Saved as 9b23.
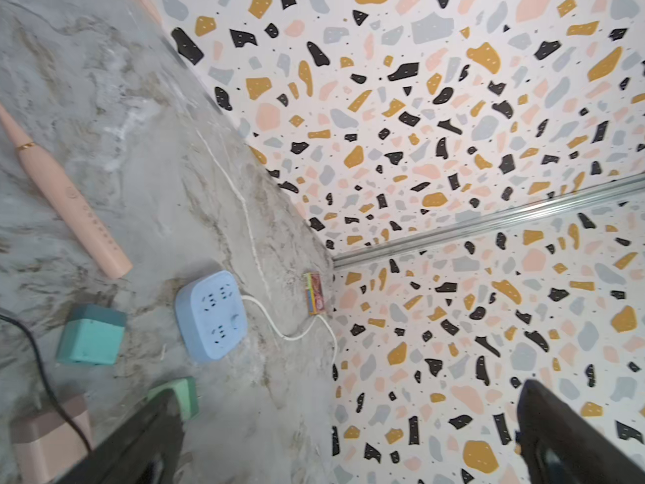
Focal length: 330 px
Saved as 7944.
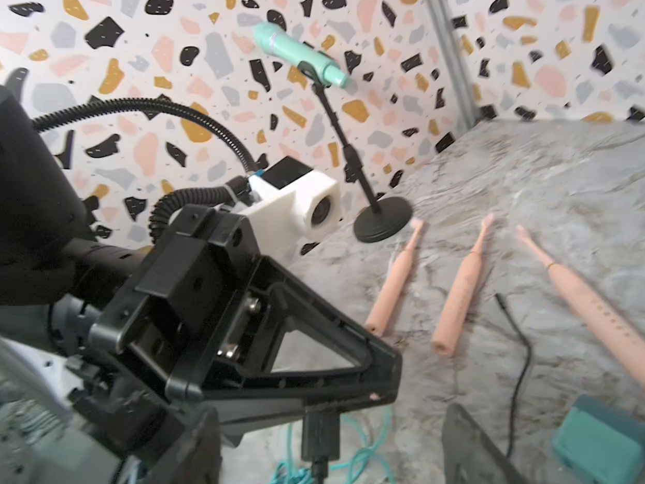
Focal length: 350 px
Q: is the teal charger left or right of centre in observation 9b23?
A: left
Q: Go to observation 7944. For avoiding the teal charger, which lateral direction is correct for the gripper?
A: left
